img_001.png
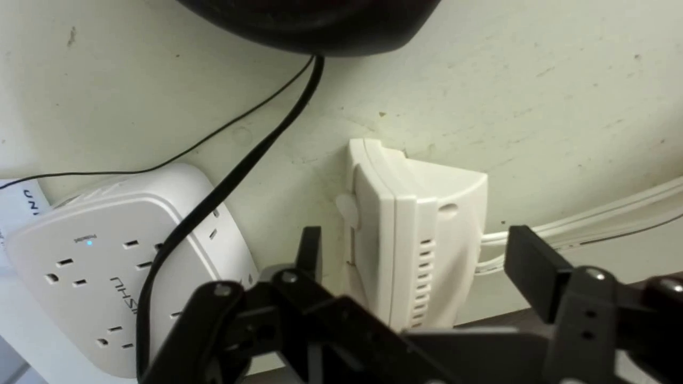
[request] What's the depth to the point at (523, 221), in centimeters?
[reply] approx. 21.4 centimetres
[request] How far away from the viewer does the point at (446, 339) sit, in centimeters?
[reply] approx. 9.4 centimetres
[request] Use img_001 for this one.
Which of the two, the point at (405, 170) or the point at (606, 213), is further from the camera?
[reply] the point at (606, 213)
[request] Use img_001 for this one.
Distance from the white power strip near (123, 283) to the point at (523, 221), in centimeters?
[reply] approx. 21.0 centimetres
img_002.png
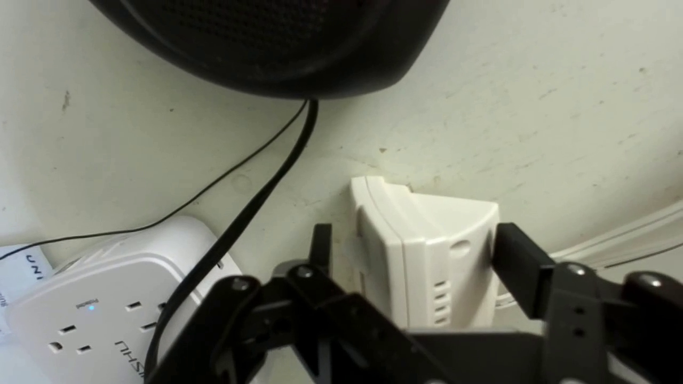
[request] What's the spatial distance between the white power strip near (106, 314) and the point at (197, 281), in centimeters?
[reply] approx. 5.1 centimetres
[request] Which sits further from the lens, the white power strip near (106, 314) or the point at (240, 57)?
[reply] the white power strip near (106, 314)
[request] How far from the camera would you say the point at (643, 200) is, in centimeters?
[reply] approx. 19.0 centimetres
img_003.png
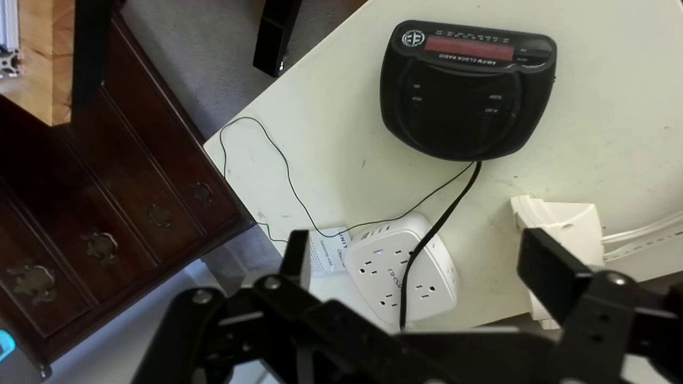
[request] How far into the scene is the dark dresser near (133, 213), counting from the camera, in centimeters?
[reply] approx. 116.7 centimetres
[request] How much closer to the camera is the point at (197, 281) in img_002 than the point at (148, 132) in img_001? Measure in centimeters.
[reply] 3.5 centimetres
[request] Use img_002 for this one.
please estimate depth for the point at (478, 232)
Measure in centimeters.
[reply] approx. 15.4 centimetres
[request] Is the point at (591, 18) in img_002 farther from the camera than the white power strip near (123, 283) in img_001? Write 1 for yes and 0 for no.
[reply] 0
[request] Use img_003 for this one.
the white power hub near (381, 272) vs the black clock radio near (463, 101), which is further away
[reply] the white power hub
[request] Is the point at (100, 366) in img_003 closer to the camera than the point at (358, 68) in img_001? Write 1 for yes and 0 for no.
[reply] 0
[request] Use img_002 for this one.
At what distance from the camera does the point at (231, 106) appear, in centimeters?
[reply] approx. 18.2 centimetres
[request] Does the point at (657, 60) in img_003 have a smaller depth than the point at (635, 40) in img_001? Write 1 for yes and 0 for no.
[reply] 0
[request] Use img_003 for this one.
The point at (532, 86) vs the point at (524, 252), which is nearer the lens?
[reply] the point at (524, 252)
